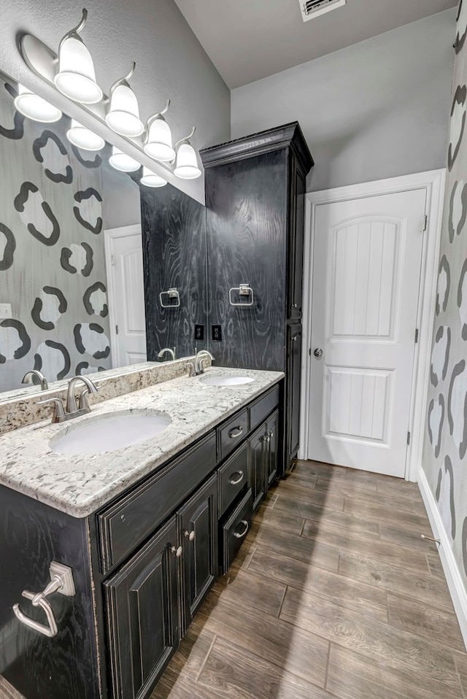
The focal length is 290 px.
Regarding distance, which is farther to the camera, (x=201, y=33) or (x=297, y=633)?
(x=201, y=33)

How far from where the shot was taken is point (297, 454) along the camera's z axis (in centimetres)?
246

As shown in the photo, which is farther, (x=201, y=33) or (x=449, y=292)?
(x=201, y=33)

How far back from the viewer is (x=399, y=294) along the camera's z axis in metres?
2.04

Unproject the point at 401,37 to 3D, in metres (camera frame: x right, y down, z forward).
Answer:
(1.09, -2.01, 1.87)

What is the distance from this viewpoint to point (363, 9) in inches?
69.0

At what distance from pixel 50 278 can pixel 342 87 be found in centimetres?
236

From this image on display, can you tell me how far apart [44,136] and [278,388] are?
1693 mm

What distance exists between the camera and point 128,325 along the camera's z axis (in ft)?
4.90

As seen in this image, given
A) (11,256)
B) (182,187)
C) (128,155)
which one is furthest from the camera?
(182,187)

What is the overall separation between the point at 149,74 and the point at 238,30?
32.6 inches

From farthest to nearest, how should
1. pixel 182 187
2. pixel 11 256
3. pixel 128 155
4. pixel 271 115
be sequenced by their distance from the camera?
pixel 271 115 > pixel 182 187 > pixel 128 155 > pixel 11 256

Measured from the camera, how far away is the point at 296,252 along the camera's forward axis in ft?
6.75

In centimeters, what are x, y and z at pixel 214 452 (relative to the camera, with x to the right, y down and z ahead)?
(-7, 41, 115)

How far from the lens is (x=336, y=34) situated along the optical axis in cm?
191

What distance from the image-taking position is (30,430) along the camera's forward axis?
0.97 metres

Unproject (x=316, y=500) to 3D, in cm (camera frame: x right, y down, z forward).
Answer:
(55, 100, 191)

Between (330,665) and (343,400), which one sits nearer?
(330,665)

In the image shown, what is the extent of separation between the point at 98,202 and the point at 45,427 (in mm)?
956

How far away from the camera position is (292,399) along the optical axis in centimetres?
219

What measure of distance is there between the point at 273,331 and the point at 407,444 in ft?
4.28

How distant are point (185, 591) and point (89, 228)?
1433 millimetres

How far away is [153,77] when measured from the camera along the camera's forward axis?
1.58 metres
